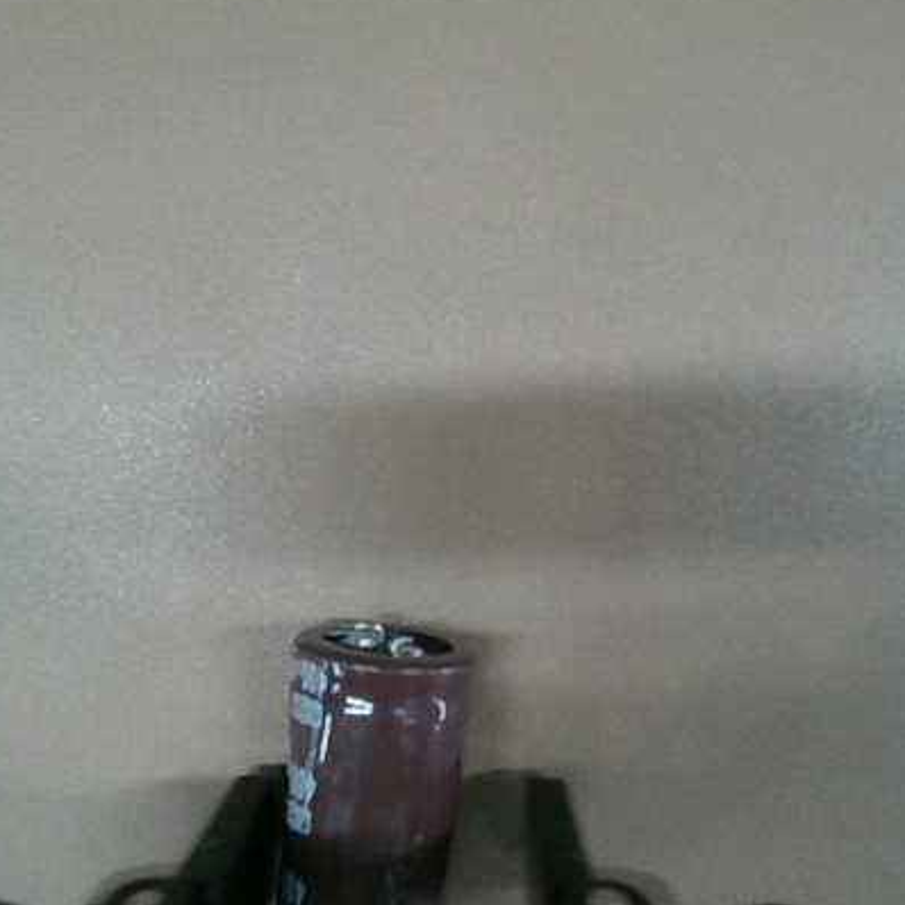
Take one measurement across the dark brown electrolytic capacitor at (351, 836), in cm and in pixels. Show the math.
Actual span ~ 2.6 cm
Endpoints: (286, 831), (451, 845)
Apparent span = sqrt((451 - 286)**2 + (845 - 831)**2) = 166 px
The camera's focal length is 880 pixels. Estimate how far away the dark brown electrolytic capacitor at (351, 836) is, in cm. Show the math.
Depth = focal length * actual span / apparent span = 880 * 2.6 / 166 = 13.8 cm
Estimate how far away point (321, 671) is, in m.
0.13
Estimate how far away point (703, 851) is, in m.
0.16
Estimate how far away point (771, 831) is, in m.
0.16
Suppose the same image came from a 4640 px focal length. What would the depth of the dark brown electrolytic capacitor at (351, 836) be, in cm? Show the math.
Depth = focal length * actual span / apparent span = 4640 * 2.6 / 166 = 72.7 cm
